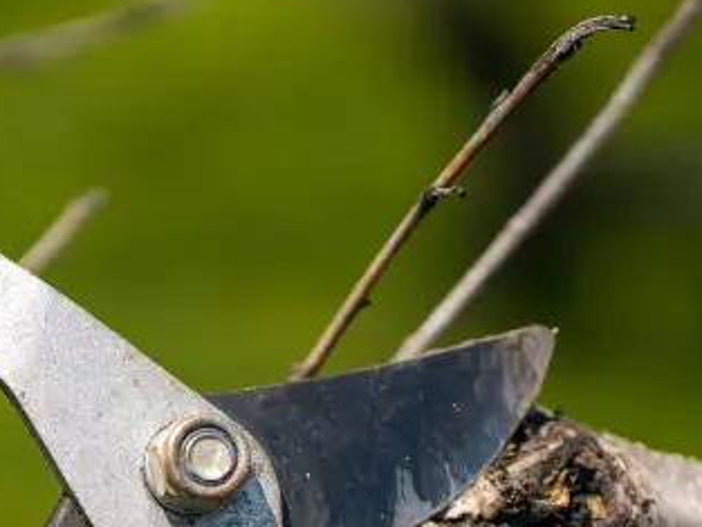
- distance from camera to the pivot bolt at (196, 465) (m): 0.49
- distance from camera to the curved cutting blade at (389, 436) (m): 0.51
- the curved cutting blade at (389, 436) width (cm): 3
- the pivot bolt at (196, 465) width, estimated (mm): 17
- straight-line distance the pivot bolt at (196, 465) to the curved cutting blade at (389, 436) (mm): 38
